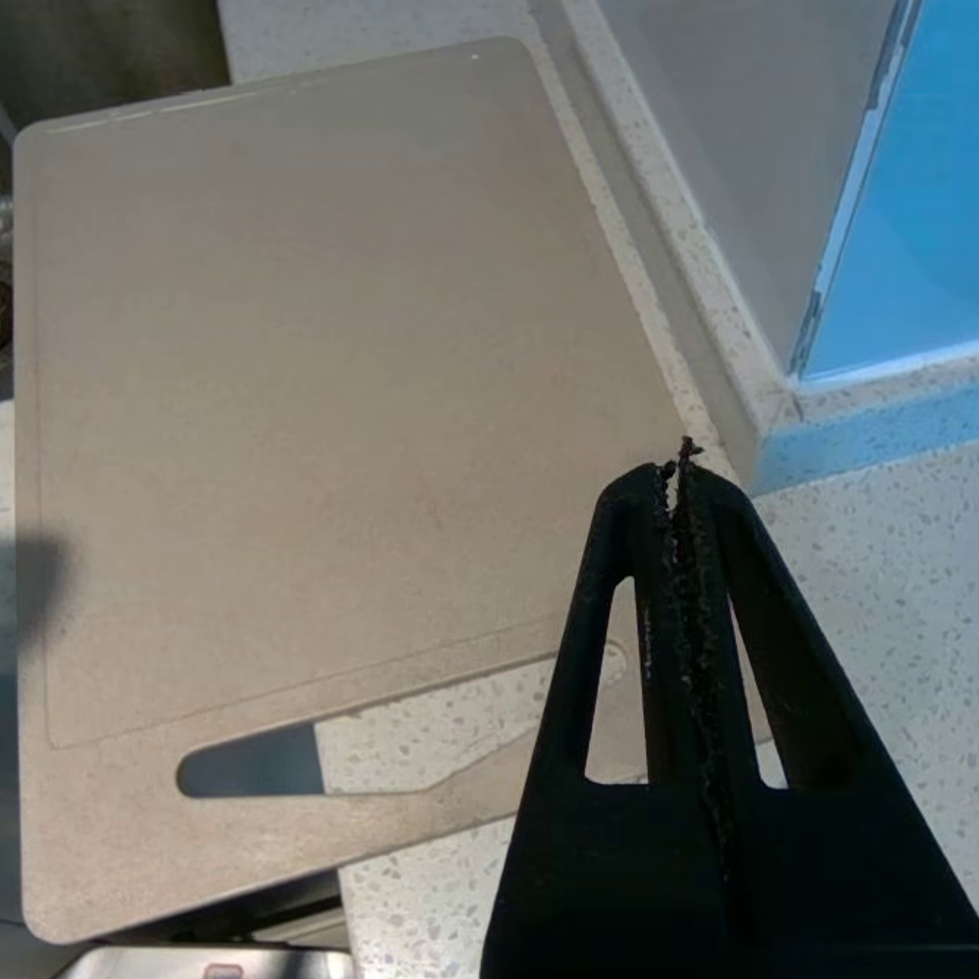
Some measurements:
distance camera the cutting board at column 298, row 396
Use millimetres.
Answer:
371
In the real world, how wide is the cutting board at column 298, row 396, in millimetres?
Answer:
255
